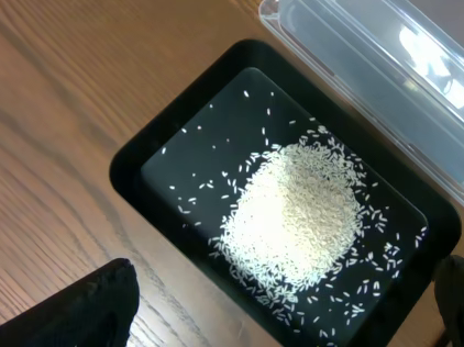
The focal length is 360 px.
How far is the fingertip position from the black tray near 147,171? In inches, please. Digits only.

10.6

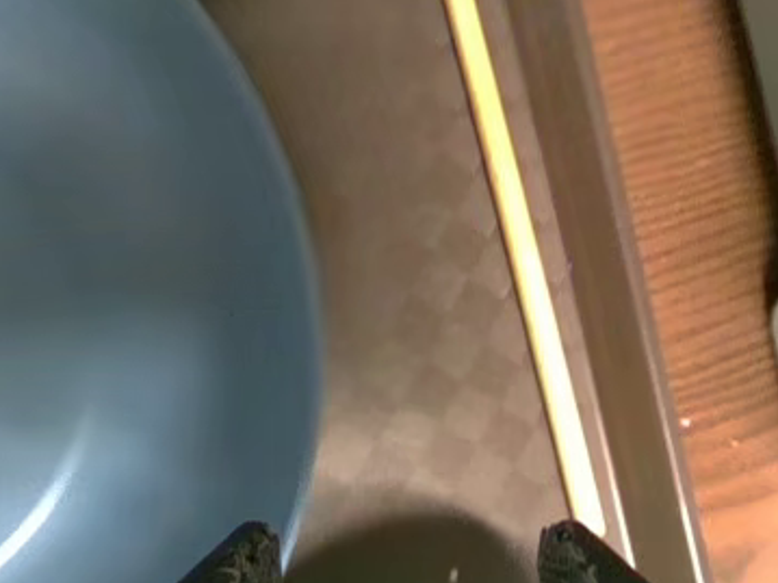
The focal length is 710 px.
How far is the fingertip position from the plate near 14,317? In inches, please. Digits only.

4.4

